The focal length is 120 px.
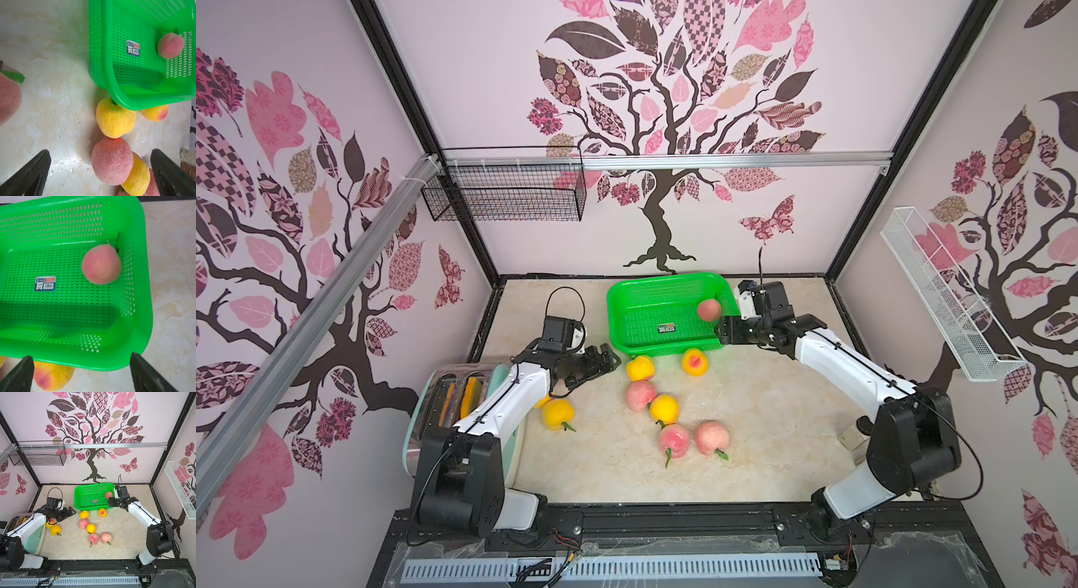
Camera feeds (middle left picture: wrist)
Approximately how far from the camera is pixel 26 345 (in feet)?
0.574

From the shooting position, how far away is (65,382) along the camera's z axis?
200 millimetres

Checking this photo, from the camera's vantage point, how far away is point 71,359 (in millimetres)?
163

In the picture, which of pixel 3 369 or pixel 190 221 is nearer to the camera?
pixel 3 369

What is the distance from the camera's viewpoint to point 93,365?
0.159 meters

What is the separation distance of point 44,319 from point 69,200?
0.233 metres

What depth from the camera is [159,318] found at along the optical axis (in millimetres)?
254

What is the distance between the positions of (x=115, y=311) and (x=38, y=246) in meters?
0.252

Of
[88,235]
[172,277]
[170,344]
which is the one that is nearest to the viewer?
[170,344]

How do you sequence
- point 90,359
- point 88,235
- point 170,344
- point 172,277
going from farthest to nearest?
point 88,235 → point 172,277 → point 170,344 → point 90,359

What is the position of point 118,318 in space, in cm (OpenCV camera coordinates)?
(3.8, 4.4, 25.2)

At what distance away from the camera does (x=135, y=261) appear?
0.186m

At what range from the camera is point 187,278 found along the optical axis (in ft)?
0.871

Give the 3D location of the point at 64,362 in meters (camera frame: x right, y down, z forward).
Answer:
(-0.045, 0.085, 0.161)

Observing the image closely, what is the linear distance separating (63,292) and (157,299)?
19.9 centimetres

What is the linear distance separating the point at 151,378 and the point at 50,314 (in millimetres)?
245

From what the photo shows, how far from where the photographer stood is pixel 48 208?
0.751ft

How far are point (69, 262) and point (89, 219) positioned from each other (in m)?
0.098

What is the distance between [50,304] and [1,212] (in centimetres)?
21.0

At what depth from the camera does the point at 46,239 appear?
0.978 ft

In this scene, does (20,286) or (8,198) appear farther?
(8,198)

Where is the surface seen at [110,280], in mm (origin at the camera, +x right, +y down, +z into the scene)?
(21, -24, 237)

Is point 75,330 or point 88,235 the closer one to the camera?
point 75,330
